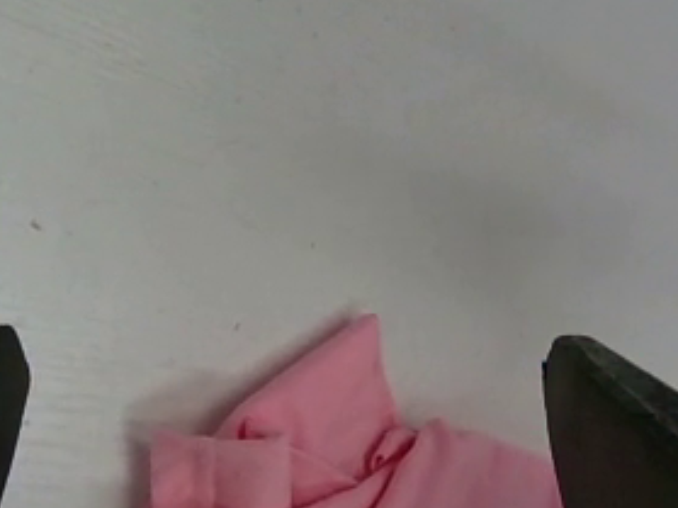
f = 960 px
The distance between the lens and the surface at <662, 436> is 10 centimetres.
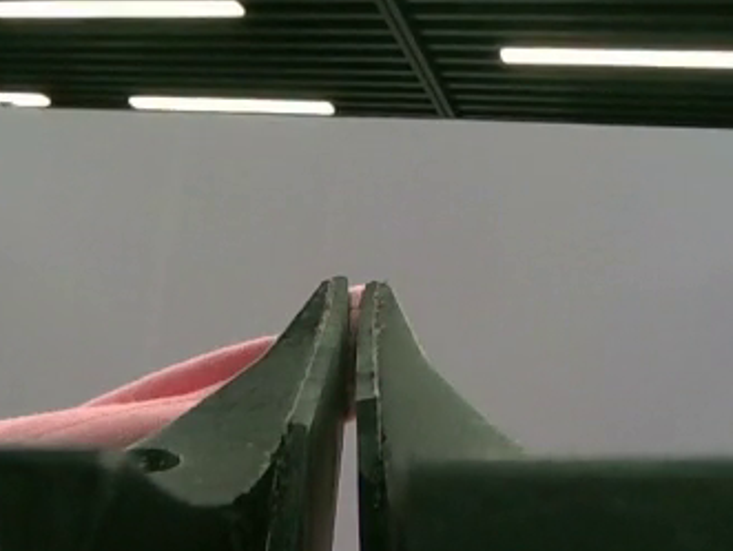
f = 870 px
The distance between the lens and the surface at <89, 379> is 109 centimetres.
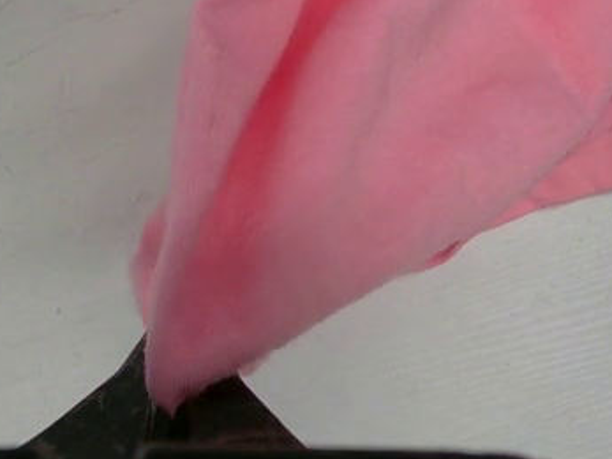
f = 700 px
The distance between the lens and the surface at <57, 46> is 21 centimetres.
